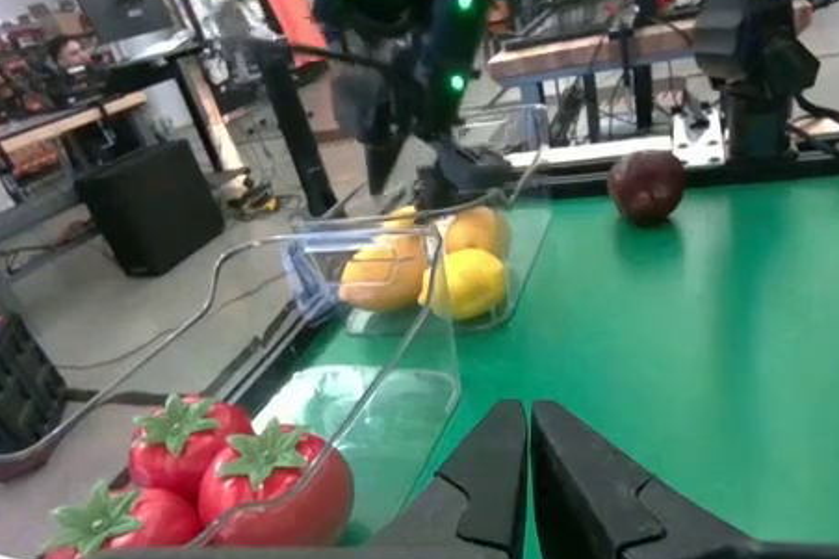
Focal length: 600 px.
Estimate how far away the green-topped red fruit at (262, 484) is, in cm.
28.0
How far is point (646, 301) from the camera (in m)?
0.449
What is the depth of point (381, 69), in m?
0.420
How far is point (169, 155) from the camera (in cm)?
331.8
